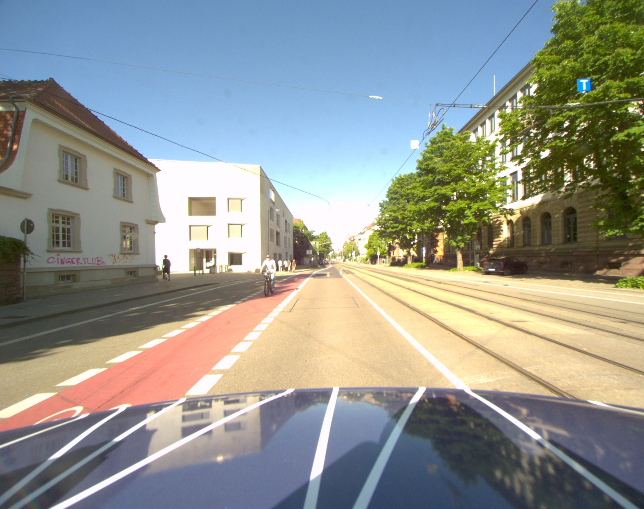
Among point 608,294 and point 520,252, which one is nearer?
point 608,294

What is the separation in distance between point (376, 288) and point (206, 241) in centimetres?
2645

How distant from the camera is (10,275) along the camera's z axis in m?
9.94

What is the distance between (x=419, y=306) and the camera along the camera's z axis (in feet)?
27.7

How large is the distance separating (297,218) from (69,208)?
220 ft

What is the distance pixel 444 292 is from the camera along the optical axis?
11731mm

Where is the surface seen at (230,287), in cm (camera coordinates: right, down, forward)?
(-571, 212, 1640)

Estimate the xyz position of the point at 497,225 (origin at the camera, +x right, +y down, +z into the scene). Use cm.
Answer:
(2011, -337, 2810)

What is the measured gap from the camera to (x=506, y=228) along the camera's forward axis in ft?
88.4

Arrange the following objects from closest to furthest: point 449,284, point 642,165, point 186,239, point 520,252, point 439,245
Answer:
point 642,165, point 449,284, point 520,252, point 186,239, point 439,245

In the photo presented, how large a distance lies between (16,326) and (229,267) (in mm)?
25276

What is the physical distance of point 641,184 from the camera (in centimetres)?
1023

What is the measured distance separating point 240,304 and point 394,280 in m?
11.7

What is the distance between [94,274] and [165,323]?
33.2 ft

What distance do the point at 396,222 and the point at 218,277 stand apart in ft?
88.6

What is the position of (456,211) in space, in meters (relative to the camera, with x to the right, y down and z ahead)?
(12.77, -4.01, 23.41)

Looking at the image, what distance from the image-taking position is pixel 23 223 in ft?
36.5

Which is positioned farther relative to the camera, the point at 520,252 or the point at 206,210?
the point at 206,210

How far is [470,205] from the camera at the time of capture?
2351 centimetres

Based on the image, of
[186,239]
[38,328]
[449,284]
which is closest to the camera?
[38,328]

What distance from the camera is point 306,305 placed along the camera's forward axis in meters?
9.43

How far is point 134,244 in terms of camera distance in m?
17.2
